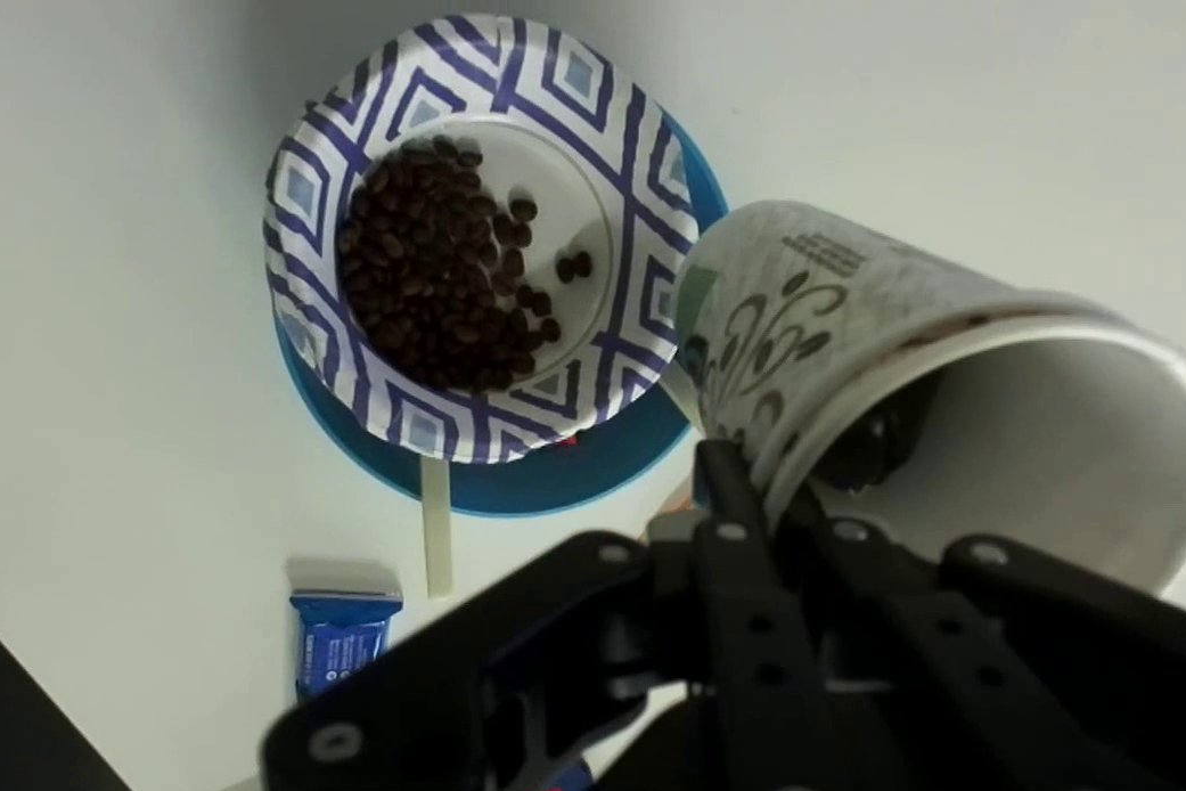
(1) If an object sitting exactly at the photo's centre swapped places with the cup, which way would the cup move, left or right?
Solution: Left.
(2) Should a centred tool travel away from or towards the left side of the frame to grab the cup?
Solution: Away from.
